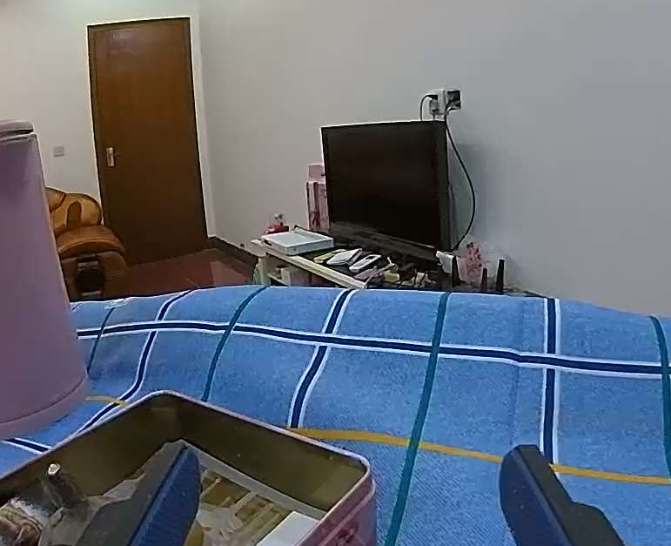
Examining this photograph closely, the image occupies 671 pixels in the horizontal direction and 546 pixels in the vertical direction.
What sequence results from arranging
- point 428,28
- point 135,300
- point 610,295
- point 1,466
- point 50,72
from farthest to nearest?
point 50,72 → point 428,28 → point 610,295 → point 135,300 → point 1,466

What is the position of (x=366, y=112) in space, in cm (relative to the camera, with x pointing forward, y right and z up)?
(226.0, 13.4, 69.9)

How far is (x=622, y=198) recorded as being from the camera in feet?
4.22

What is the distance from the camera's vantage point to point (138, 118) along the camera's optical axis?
13.298ft

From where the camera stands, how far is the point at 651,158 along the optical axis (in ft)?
3.88

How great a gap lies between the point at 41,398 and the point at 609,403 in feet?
1.30

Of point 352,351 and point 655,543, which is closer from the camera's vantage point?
point 655,543

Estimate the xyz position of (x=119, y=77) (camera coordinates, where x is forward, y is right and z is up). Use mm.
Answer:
(3913, -1753, 1618)

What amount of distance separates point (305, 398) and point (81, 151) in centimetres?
422.2

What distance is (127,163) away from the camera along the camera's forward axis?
407.4 cm

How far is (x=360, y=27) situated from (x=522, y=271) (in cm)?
129.6

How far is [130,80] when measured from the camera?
3.96 meters

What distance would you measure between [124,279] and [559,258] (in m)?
2.74

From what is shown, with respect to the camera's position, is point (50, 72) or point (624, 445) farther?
point (50, 72)

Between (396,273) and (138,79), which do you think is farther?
(138,79)

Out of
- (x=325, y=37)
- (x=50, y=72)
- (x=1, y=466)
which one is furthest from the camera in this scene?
(x=50, y=72)

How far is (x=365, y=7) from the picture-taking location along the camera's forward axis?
2128 mm

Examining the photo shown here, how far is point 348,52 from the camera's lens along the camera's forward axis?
7.546 ft

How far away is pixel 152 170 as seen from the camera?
13.735ft

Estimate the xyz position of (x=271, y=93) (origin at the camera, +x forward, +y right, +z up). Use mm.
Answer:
(3070, -381, 1077)

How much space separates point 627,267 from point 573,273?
195mm

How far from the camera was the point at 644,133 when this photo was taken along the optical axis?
1187 mm

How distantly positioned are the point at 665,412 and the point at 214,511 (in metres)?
0.27
